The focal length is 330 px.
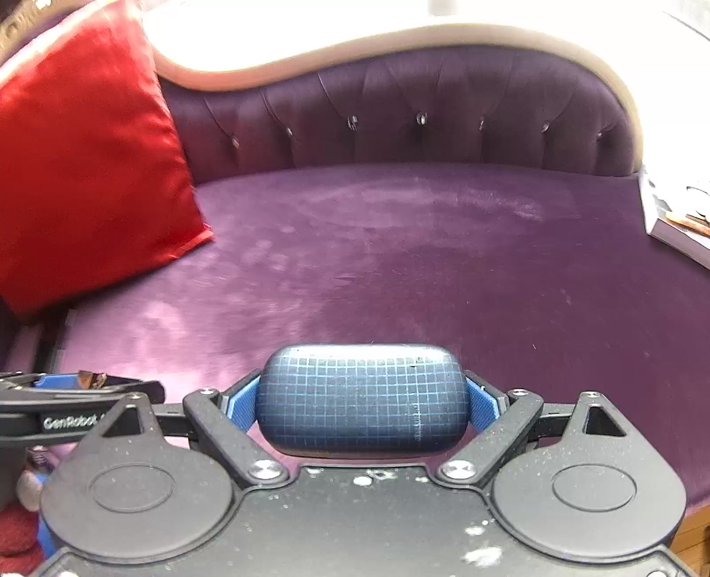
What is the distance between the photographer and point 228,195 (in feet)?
1.478

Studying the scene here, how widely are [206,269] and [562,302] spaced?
37.3 cm

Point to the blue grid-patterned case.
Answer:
(363, 400)

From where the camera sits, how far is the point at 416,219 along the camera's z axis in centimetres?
35.7

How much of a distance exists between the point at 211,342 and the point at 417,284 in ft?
0.653

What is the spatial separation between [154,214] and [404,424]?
0.364m

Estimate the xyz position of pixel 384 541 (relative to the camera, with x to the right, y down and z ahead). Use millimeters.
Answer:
(3, 37, 39)

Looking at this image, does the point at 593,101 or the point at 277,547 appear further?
the point at 593,101

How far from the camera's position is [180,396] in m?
0.252

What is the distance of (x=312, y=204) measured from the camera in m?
0.398

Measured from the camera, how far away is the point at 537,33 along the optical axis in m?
0.288

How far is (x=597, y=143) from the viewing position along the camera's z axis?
1.208ft

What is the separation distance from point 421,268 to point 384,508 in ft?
0.899

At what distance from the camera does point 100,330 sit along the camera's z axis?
31.1 cm

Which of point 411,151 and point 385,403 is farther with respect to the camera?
point 411,151

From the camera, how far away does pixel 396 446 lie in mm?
96

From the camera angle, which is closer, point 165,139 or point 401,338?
point 401,338

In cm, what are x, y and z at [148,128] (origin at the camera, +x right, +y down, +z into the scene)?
(-25.0, -19.2, 29.0)

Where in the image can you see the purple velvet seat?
(422, 266)
